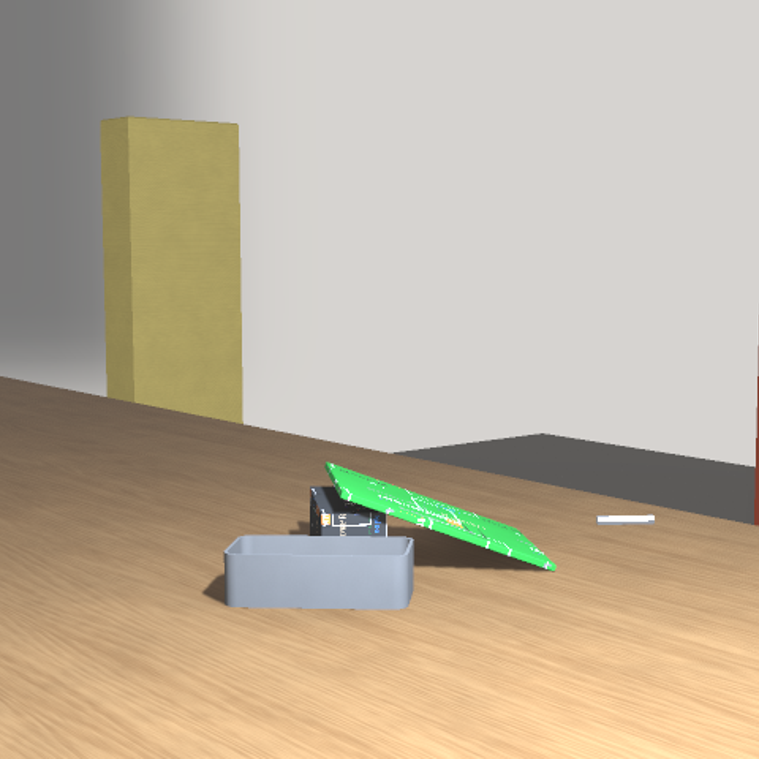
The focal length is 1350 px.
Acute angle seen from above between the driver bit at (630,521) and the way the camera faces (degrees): 89
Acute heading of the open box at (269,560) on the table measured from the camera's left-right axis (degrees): 6
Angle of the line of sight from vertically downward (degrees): 84
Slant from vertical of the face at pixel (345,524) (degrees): 0
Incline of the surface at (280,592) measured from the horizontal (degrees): 90
